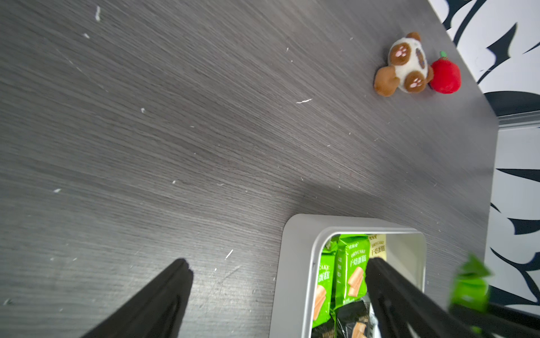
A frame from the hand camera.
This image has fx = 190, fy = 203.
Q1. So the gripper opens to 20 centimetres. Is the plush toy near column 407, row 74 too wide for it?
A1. No.

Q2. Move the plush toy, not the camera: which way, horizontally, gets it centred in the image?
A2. Left.

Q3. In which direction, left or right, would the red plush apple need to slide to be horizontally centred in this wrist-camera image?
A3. Left.

